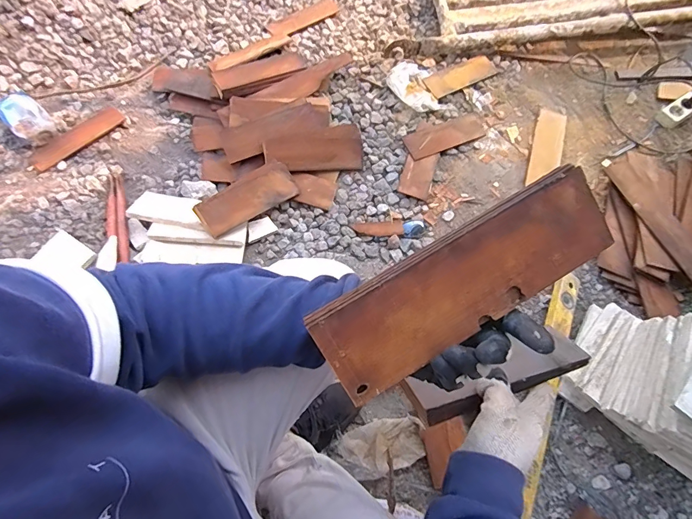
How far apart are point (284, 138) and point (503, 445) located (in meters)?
0.816

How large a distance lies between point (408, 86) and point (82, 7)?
977 millimetres

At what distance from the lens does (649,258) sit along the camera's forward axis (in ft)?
2.961

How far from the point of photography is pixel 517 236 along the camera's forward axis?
32.7cm

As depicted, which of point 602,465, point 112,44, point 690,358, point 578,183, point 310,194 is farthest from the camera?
point 112,44

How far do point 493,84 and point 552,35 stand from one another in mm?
243

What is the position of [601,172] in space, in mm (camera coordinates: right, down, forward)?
(686, -233, 1089)

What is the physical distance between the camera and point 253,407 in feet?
1.362

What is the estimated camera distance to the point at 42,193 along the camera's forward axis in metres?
0.960

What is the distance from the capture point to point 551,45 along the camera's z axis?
1303mm

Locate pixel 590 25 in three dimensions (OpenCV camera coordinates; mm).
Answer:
(748, -718, 1239)

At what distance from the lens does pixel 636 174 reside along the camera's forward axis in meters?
1.037

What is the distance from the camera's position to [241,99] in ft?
3.371

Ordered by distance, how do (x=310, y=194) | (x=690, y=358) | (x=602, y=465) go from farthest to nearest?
(x=310, y=194) → (x=602, y=465) → (x=690, y=358)

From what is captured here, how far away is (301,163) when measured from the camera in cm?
100.0

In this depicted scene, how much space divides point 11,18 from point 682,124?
6.330ft

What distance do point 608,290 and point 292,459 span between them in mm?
778

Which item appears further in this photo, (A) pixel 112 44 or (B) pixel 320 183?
(A) pixel 112 44

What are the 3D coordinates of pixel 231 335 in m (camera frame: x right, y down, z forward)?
(-0.095, 0.063, 0.335)

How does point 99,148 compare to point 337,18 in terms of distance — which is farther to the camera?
point 337,18

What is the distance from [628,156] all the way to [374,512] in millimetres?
1112

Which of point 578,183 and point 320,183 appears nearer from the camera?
point 578,183

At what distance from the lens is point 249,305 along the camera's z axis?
13.60 inches
